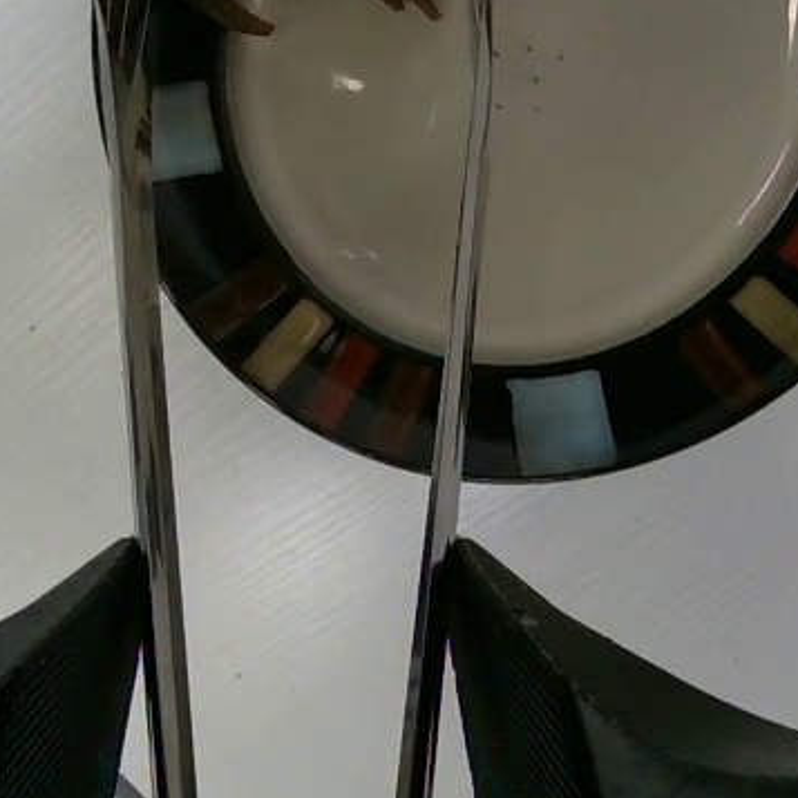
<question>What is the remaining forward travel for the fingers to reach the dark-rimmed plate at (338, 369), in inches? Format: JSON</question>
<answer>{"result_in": 3.7}</answer>
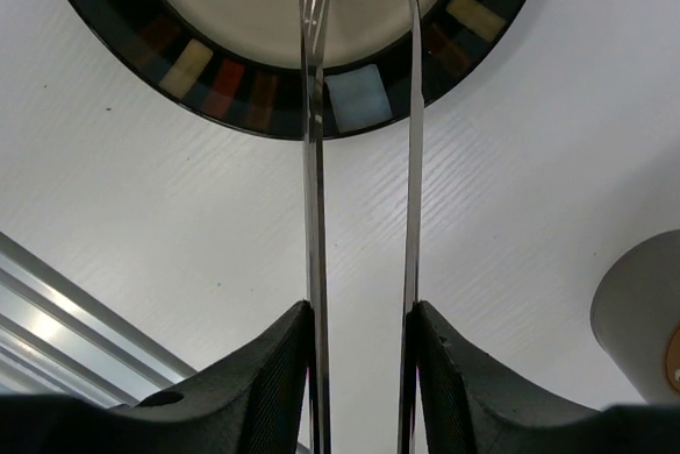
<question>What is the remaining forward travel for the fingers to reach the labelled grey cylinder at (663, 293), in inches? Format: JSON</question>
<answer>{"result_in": 2.3}</answer>
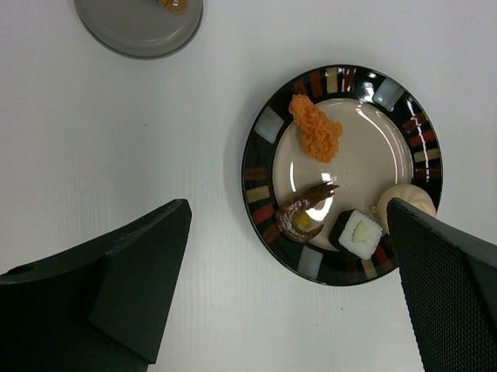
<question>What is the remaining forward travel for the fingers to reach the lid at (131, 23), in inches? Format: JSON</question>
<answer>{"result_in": 7.8}</answer>
